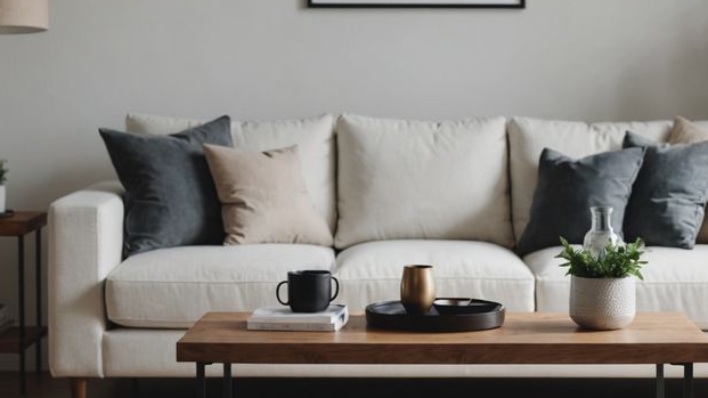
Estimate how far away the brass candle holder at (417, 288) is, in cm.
260.7
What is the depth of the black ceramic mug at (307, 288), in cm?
261.5
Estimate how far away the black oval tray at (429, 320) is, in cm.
255.5
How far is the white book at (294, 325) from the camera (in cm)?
254.1
